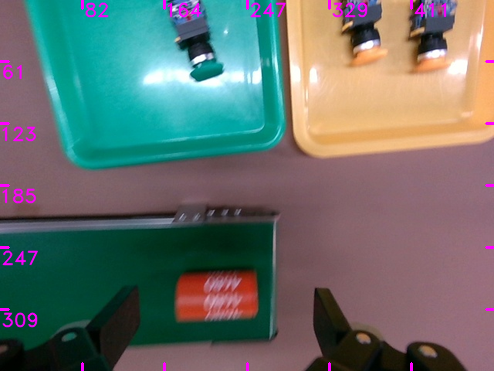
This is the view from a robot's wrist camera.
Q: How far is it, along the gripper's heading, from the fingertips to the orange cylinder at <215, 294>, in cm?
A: Something like 14.3 centimeters.
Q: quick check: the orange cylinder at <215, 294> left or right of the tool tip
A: It's left for the orange cylinder at <215, 294>.
